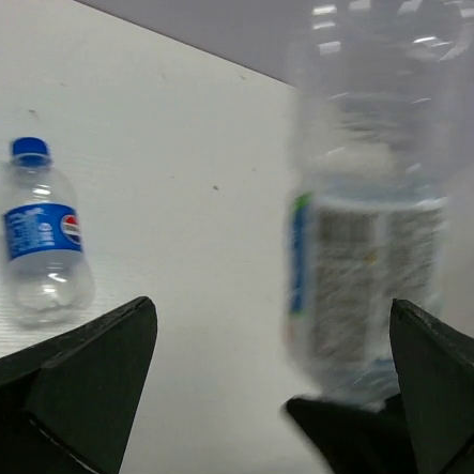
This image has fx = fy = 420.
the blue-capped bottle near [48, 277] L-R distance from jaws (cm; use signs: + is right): -20.6
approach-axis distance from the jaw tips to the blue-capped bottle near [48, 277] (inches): 5.5
